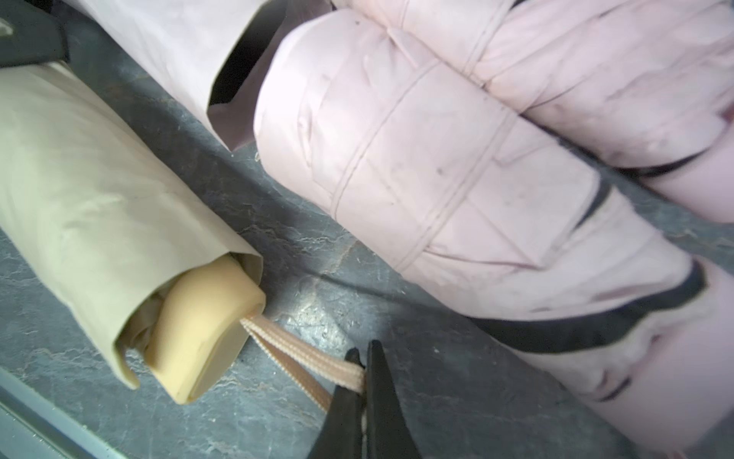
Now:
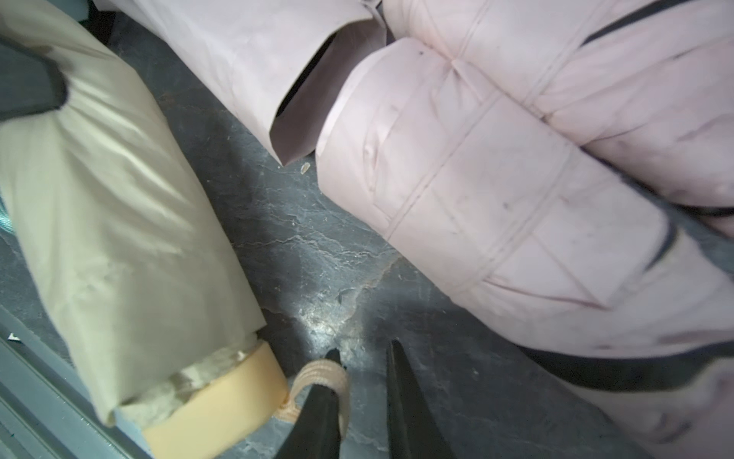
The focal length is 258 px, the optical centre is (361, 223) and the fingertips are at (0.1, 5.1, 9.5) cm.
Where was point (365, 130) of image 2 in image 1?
[298, 103]
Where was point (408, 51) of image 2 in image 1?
[342, 21]
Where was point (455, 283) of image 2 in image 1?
[400, 257]
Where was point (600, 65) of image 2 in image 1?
[530, 27]
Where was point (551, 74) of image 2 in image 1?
[486, 38]
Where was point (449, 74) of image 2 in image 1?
[383, 42]
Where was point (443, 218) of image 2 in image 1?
[380, 189]
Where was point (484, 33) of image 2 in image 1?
[419, 1]
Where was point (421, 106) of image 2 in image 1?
[353, 74]
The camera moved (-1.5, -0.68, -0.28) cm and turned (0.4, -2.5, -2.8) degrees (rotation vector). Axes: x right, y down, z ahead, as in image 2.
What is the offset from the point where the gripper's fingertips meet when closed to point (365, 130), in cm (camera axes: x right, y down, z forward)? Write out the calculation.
Match in image 1: (298, 103)
Lens distortion: small
Without the rotation = (298, 103) rotated by (-0.4, 2.5, 2.8) degrees = (316, 104)
Disparity in x = 316 - 365 = -49 px
Pixels from centre = 316 - 361 = -45 px
Depth = (focal length · move right - pixels from centre · move ahead) / disparity = (258 · (-1.5) - (-45) · (-0.28)) / (-49) = (-387 - 12.6) / (-49) = -399.6 / (-49) = 8.2 cm
Right of the camera ≈ 0.1 cm
Down from the camera ≈ -2.7 cm
Offset = (right, down, depth) - fingertips = (0.1, -2.7, 8.2) - (0.1, 5.1, 9.5) = (0.0, -7.8, -1.3) cm
Between the fingers? no
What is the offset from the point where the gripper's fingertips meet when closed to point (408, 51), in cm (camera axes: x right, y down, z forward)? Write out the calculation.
Match in image 1: (342, 21)
Lens distortion: small
Without the rotation = (342, 21) rotated by (-0.4, 2.5, 2.8) degrees = (363, 24)
Disparity in x = 363 - 408 = -45 px
Pixels from centre = 363 - 361 = 2 px
Depth = (focal length · move right - pixels from centre · move ahead) / disparity = (258 · (-1.5) - 2 · (-0.28)) / (-45) = (-387 - (-0.56)) / (-45) = -386.44 / (-45) = 8.6 cm
Right of the camera ≈ 1.6 cm
Down from the camera ≈ -5.3 cm
Offset = (right, down, depth) - fingertips = (1.6, -5.3, 8.6) - (0.1, 5.1, 9.5) = (1.5, -10.4, -0.9) cm
Between the fingers? no
